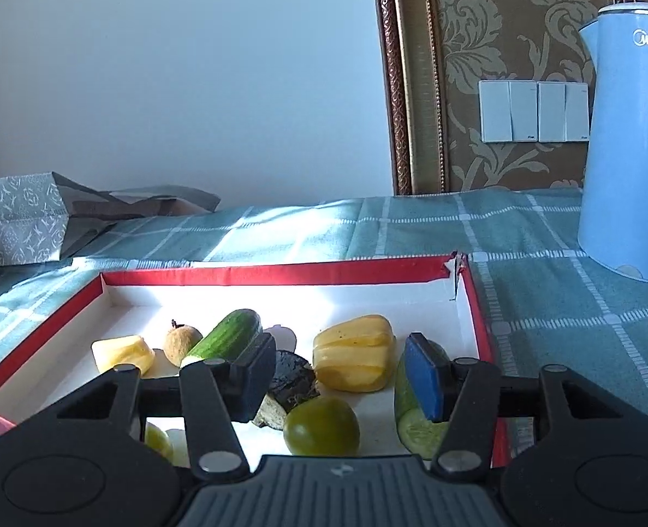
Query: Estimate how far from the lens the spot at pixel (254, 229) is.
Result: 47.6 cm
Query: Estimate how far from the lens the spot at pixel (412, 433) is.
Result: 16.8 cm
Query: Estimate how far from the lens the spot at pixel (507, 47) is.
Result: 46.9 cm
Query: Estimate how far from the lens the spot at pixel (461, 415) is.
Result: 7.0 cm
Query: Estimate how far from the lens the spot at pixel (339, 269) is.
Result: 30.3 cm
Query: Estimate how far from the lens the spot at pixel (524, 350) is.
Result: 23.1 cm
